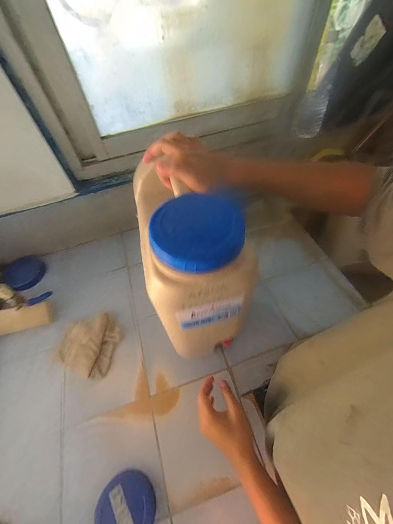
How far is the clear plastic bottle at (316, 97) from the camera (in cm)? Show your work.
Edges: (336, 59), (312, 137)
Actual size: about 27.8 cm
Apparent size = sqrt((336 - 312)^2 + (137 - 59)^2) = 82 px
Focal length: about 230 px
Depth = focal length * actual size / apparent size = 230 * 27.8 / 82 = 78.0 cm
